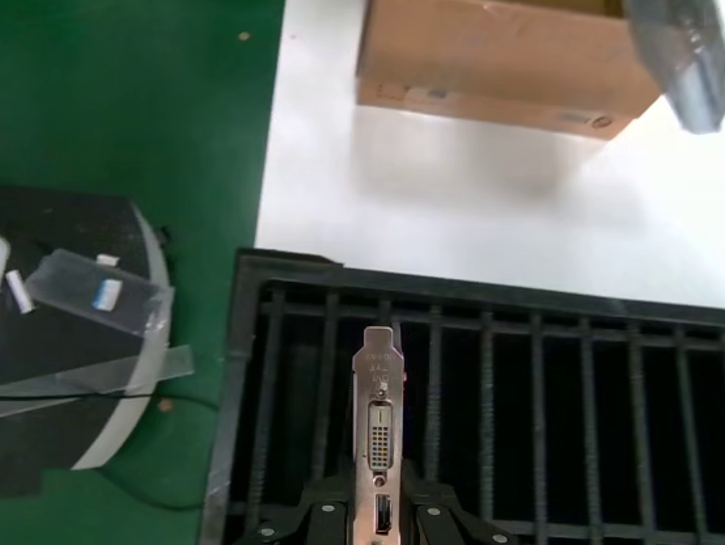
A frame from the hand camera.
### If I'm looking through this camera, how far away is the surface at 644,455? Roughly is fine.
Its depth is about 37 cm.

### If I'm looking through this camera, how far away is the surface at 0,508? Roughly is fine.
Its depth is about 100 cm.

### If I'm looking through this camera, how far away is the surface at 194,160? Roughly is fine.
Its depth is about 129 cm.

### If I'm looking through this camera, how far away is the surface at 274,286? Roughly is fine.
Its depth is about 37 cm.

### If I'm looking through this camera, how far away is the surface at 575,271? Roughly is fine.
Its depth is about 56 cm.

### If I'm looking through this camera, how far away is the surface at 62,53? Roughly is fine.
Its depth is about 133 cm.

